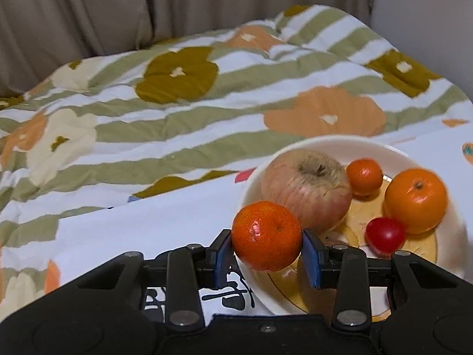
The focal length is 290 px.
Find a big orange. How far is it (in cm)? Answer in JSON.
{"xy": [265, 233], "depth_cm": 13.2}
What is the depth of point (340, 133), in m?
0.593
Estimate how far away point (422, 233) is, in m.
0.225
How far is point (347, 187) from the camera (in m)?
0.204
